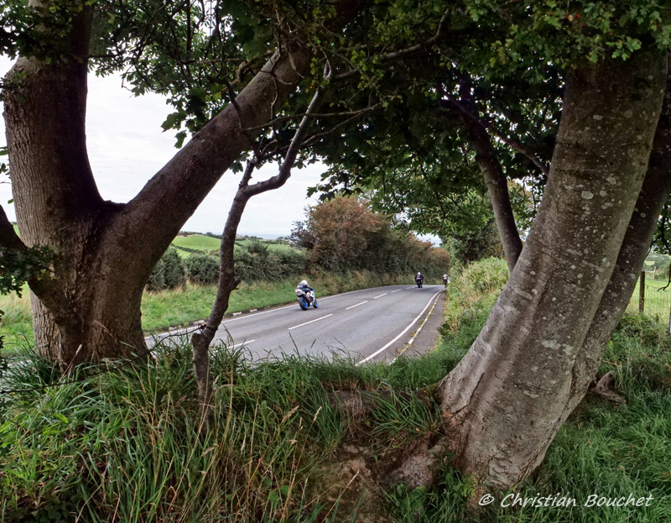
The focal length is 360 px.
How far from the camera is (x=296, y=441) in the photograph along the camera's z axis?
2.56 m

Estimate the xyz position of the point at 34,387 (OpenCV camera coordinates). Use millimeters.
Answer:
(-1993, 834, 2416)

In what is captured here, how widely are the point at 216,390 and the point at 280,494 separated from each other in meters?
0.78

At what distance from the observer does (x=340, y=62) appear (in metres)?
2.99

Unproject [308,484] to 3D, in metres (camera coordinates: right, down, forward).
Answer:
(-0.18, 1.50, 2.45)

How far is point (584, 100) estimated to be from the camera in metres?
2.44

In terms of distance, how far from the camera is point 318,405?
113 inches

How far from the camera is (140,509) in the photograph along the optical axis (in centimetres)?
193

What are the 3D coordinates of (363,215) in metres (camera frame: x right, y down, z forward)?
(1.90, -3.12, 24.62)

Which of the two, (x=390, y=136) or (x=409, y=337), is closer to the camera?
(x=390, y=136)

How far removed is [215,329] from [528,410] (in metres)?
2.26

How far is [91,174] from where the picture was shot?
2.76m

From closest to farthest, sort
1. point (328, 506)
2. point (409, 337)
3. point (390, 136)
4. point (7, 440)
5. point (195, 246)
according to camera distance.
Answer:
1. point (7, 440)
2. point (328, 506)
3. point (390, 136)
4. point (409, 337)
5. point (195, 246)

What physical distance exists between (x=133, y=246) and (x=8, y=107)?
1.22 metres

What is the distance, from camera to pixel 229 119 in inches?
108

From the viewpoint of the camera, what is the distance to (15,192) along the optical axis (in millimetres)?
2584

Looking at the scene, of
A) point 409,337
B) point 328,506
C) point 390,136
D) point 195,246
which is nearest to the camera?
point 328,506

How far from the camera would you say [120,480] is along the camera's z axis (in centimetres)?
198

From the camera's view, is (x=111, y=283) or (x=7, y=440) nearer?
(x=7, y=440)

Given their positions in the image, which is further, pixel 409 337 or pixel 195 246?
pixel 195 246

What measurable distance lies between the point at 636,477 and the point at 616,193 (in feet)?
8.59

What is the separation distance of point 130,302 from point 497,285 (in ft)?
35.0

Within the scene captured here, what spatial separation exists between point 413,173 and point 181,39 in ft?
12.8
